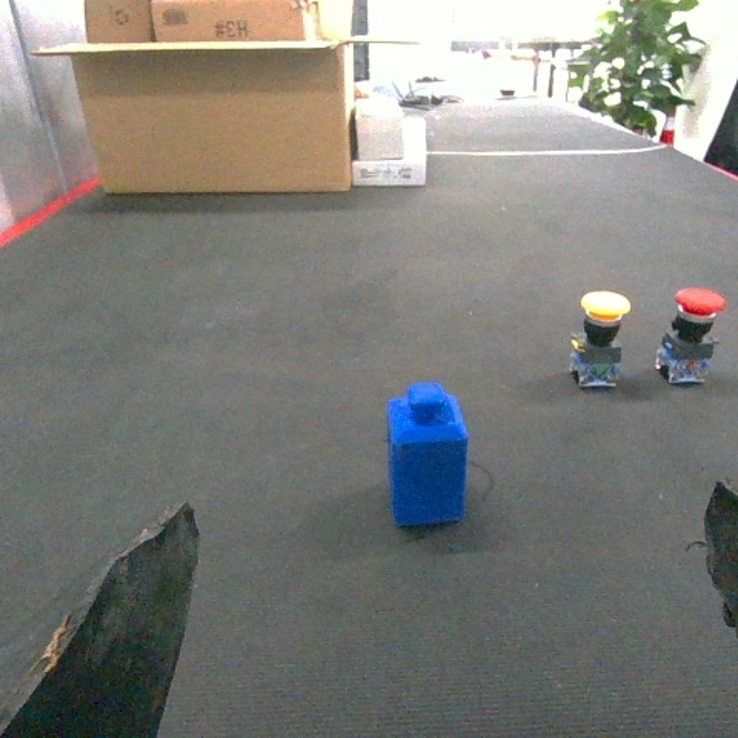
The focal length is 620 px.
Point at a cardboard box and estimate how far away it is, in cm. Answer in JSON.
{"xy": [108, 29], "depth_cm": 103.1}
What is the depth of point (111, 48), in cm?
96.4
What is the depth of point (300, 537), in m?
0.400
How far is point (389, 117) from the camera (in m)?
1.123
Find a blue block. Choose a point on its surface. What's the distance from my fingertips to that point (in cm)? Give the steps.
Where the fingertips would meet: at (447, 526), depth ≈ 10.0 cm
Blue block: at (429, 437), depth ≈ 37.0 cm
Forward = object depth - fingertip depth = 37.0 - 10.0 = 27.0 cm
Right of the fingertips ≈ 1.3 cm
Down from the fingertips ≈ 0.8 cm
Straight-line distance = √(forward² + right² + down²) = √(27.0² + 1.3² + 0.8²) = 27.0 cm
